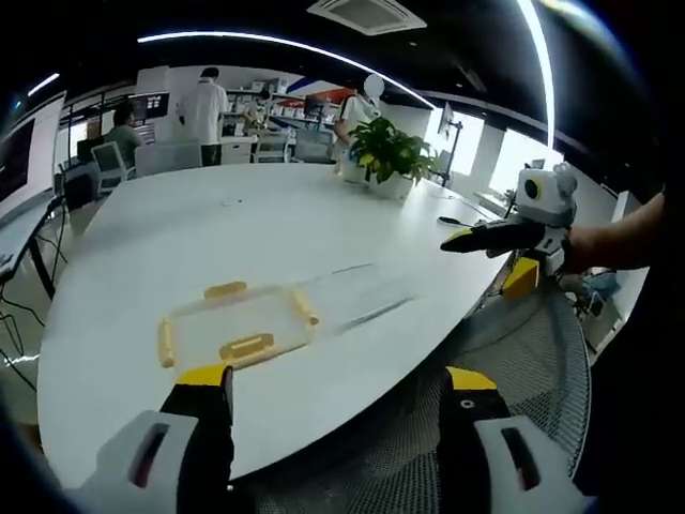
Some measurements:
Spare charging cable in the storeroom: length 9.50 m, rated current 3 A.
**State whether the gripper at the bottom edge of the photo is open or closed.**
Wide open

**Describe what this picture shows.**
A wide-angle view of an office shows a white table holding a clear container with yellowish clips and a leafy plant, with gripper jaws in the foreground and several people in the background.

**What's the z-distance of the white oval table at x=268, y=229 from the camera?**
1.6 feet

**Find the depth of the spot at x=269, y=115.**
14.8 feet

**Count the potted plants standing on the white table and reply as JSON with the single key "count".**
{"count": 1}

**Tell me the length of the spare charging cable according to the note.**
The spare charging cable is 9.50 m long.

